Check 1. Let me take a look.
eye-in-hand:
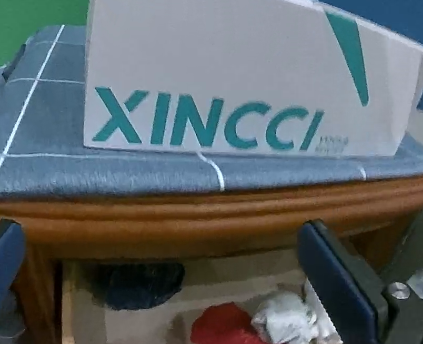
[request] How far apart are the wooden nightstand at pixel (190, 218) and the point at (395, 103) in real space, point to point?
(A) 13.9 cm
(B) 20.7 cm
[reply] B
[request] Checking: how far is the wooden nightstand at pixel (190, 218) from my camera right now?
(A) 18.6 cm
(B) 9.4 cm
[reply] A
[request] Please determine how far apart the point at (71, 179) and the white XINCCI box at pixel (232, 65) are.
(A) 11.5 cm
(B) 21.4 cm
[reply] A
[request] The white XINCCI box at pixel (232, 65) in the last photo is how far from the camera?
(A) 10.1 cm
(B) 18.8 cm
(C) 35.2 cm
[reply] B
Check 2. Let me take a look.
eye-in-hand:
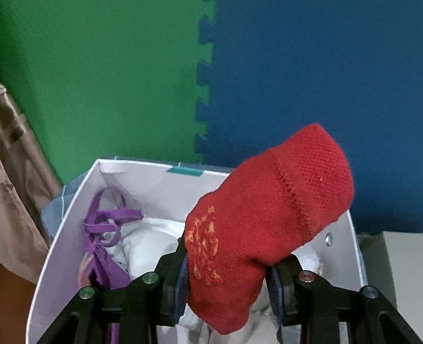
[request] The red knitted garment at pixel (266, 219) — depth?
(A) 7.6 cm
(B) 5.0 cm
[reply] A
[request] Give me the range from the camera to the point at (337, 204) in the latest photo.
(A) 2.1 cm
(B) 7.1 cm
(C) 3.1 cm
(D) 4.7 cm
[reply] B
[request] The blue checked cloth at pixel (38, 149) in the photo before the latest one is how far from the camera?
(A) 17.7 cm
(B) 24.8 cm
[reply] A
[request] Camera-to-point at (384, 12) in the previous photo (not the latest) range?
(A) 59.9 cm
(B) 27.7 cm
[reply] A
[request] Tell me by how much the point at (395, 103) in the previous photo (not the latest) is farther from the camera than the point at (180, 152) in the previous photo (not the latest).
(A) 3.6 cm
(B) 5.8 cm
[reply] A
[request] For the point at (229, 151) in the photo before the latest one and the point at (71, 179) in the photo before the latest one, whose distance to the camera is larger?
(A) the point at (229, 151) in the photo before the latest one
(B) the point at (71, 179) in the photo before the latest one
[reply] A
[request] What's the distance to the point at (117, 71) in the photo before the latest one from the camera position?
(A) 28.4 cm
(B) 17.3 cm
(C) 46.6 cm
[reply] B
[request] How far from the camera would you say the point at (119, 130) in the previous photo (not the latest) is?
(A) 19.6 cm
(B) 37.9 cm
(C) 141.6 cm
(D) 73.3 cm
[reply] A
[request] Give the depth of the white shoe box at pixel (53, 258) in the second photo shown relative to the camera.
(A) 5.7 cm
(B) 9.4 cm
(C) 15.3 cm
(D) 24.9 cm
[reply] C
